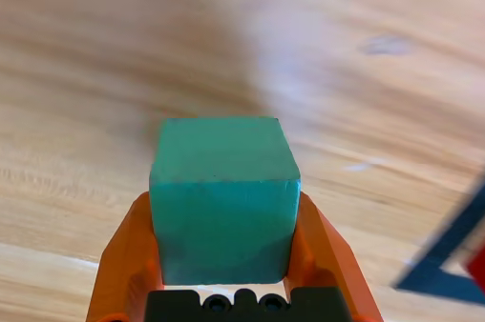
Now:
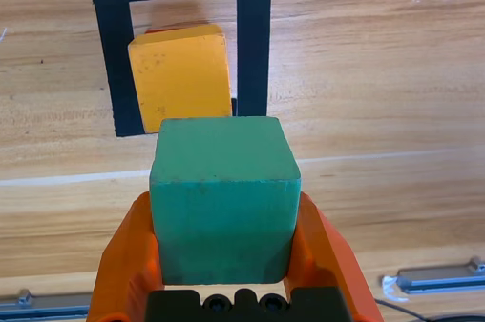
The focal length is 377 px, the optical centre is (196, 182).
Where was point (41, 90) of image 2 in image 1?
[357, 226]
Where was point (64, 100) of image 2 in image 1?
[371, 242]
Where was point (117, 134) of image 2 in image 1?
[393, 286]
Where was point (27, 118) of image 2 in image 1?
hidden
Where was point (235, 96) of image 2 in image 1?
out of view
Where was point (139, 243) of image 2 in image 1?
on the gripper
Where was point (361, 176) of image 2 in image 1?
out of view
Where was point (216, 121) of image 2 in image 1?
moved
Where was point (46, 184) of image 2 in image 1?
hidden
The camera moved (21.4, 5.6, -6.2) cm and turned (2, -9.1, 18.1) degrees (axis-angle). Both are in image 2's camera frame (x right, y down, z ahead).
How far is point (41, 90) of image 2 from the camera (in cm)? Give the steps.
Same point in image 1: (357, 226)
Lens distortion: small
Without the rotation = (357, 226) rotated by (-2, 9.1, -18.1) degrees = (442, 177)
Parallax in x = 442 - 41 = 401 px
Pixels from centre = 442 - 196 = 246 px
Depth = (focal length * move right - pixels from centre * move ahead) / parallax = (377 * 21.4 - 246 * (-6.2)) / 401 = (8067.8 - (-1525.2)) / 401 = 9593 / 401 = 23.9 cm
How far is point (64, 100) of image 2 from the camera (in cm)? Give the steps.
Same point in image 1: (371, 242)
Lens distortion: small
Without the rotation = (371, 242) rotated by (-2, 9.1, -18.1) degrees = (464, 189)
Parallax in x = 464 - 64 = 400 px
Pixels from centre = 464 - 196 = 268 px
Depth = (focal length * move right - pixels from centre * move ahead) / parallax = (377 * 21.4 - 268 * (-6.2)) / 400 = (8067.8 - (-1661.6)) / 400 = 9729.4 / 400 = 24.3 cm
